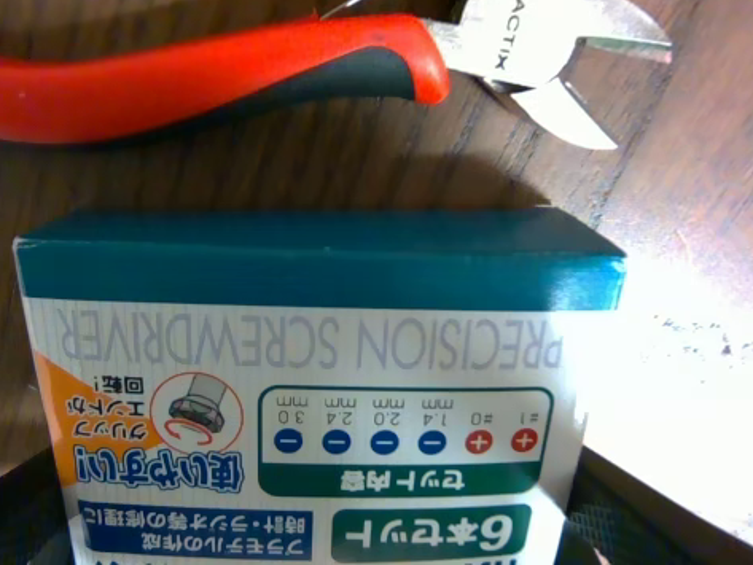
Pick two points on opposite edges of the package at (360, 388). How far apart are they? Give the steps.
Actual size ≈ 6.5 cm
Opposite edges: (42, 391), (577, 386)
Apparent size = sqrt((577 - 42)^2 + (391 - 386)^2) = 535 px
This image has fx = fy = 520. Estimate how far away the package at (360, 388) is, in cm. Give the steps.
Depth = focal length * actual size / apparent size = 520 * 6.5 / 535 = 6.3 cm
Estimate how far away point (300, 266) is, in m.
0.057
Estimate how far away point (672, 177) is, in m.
0.076
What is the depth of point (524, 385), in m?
0.062
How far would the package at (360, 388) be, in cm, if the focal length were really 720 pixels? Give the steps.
Depth = focal length * actual size / apparent size = 720 * 6.5 / 535 = 8.7 cm
